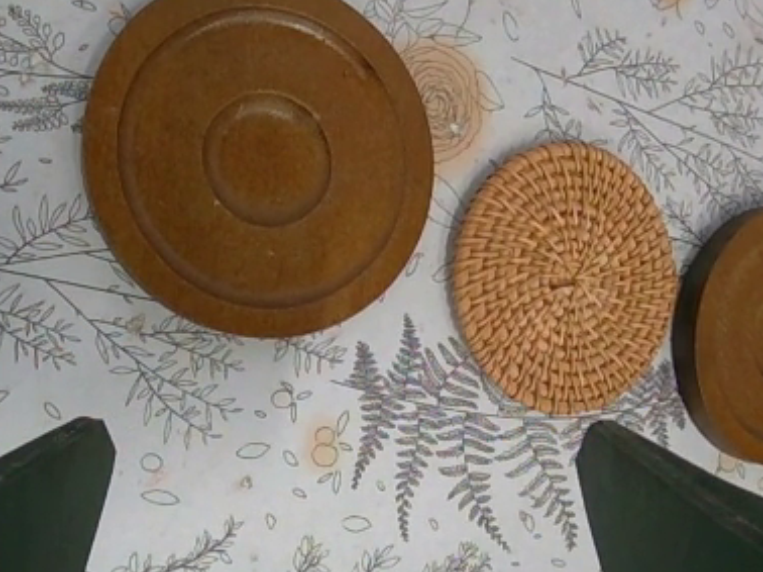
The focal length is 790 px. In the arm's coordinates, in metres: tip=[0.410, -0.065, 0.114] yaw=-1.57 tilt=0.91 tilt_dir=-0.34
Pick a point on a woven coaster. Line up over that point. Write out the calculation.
Woven coaster: at (562, 269)
Where the gripper would land: (216, 390)
Error right in the image ≈ 0.124 m
Error up in the image ≈ 0.040 m
Image right, in the arm's axes = (cos(yaw), sin(yaw)) = (cos(-1.57), sin(-1.57)) = (0.001, -1.000)
Image up, in the arm's axes = (-sin(yaw), cos(yaw)) = (1.000, 0.001)
Move = error right × image right + error up × image up = 0.124 × (0.001, -1.000) + 0.040 × (1.000, 0.001) = (0.040, -0.124) m
New position = tip + move = (0.410, -0.065) + (0.040, -0.124) = (0.450, -0.189) m
Distance to move = √(0.040² + (-0.124)²) = 0.130 m
Lined up before the move (within 0.02 m)? 0.130 ≥ 0.02, so no
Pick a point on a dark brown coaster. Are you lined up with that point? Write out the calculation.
Dark brown coaster: at (261, 148)
Where the gripper would land: (216, 390)
Error right in the image ≈ 0.012 m
Error up in the image ≈ 0.074 m
Image right, in the arm's axes = (cos(yaw), sin(yaw)) = (cos(-1.57), sin(-1.57)) = (0.001, -1.000)
Image up, in the arm's axes = (-sin(yaw), cos(yaw)) = (1.000, 0.001)
Move = error right × image right + error up × image up = 0.012 × (0.001, -1.000) + 0.074 × (1.000, 0.001) = (0.074, -0.012) m
New position = tip + move = (0.410, -0.065) + (0.074, -0.012) = (0.484, -0.077) m
Distance to move = √(0.074² + (-0.012)²) = 0.075 m
Lined up (within 0.02 m)? 0.075 ≥ 0.02, so no
